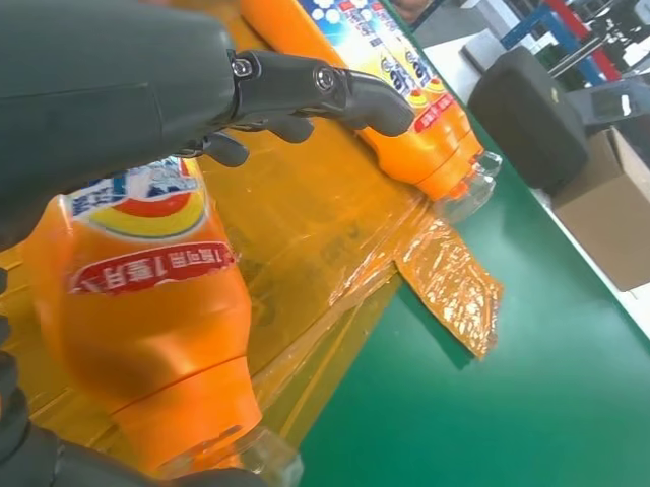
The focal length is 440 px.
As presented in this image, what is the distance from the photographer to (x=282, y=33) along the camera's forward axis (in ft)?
1.36

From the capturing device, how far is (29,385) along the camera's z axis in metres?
0.17

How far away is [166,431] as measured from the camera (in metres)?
0.16

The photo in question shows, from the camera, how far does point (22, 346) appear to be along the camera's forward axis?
0.18 m

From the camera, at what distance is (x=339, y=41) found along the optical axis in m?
0.41

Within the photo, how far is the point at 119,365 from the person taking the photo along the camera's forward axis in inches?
6.02

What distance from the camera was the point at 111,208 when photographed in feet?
0.54

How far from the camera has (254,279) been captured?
0.924 feet

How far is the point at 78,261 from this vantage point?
15.6cm
